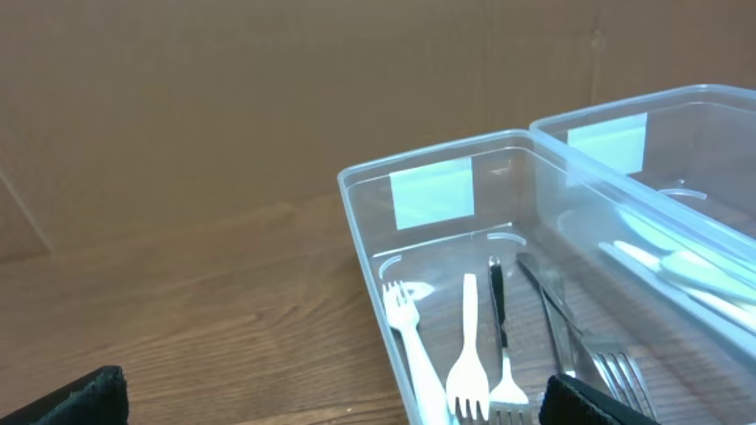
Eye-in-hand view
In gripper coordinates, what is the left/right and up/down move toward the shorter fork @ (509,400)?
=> Right by 11.0 cm, down by 13.9 cm.
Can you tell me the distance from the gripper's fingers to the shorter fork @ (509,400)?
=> 21.8 cm.
